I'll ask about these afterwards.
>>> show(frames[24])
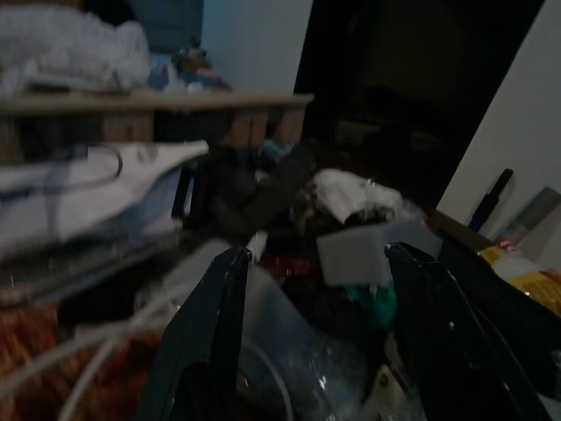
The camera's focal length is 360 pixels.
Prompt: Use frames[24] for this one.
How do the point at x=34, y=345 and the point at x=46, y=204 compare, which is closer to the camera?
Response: The point at x=34, y=345.

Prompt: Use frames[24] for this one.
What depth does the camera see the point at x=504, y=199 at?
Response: 0.800 m.

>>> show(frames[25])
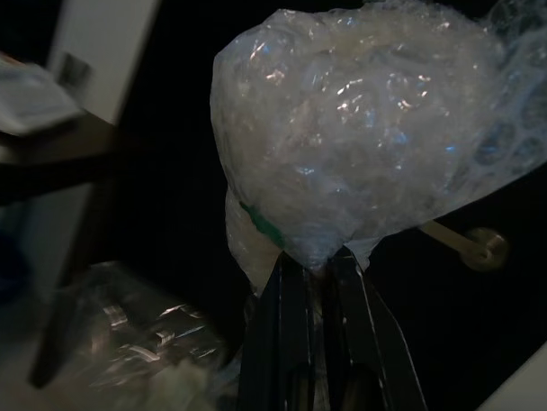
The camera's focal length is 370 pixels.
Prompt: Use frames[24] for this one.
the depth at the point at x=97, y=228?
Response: 0.274 m.

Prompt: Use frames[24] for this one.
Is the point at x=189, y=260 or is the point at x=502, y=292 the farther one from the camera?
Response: The point at x=502, y=292.

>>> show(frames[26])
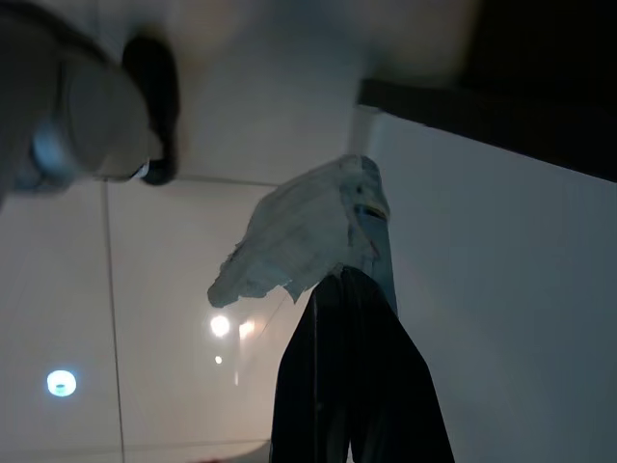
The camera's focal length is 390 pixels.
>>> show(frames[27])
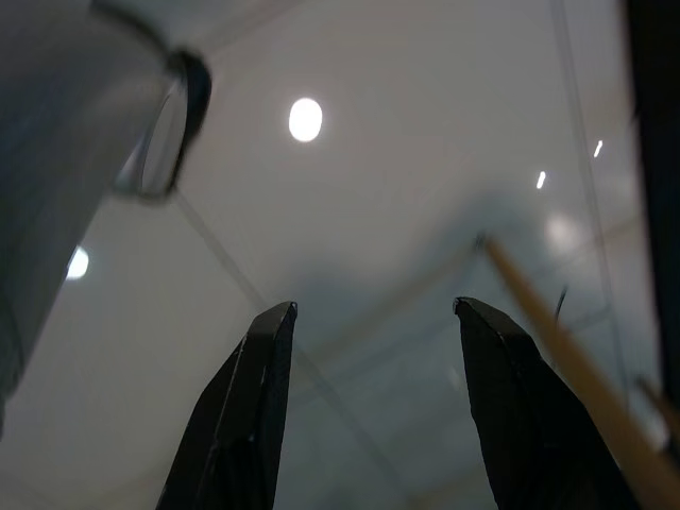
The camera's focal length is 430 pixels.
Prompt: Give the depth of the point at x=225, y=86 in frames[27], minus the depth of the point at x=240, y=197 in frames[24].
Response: 0.311 m.

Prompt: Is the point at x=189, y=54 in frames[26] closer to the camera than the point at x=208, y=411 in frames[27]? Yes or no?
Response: No.

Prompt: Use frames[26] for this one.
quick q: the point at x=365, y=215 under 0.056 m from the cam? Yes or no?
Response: No.

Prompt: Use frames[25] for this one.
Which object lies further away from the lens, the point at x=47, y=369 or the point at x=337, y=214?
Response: The point at x=47, y=369.

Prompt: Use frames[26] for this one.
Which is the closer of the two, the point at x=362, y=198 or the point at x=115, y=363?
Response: The point at x=362, y=198.

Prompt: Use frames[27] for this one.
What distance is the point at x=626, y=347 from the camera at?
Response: 0.915 m.

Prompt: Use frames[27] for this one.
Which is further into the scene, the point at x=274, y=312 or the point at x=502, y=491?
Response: The point at x=274, y=312.

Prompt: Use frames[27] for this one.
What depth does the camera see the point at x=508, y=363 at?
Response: 0.086 m.

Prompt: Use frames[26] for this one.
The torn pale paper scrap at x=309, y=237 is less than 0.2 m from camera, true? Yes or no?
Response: Yes.

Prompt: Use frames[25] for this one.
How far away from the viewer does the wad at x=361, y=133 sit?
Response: 0.075 m.

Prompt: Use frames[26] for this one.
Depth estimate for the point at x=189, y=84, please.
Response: 0.578 m.

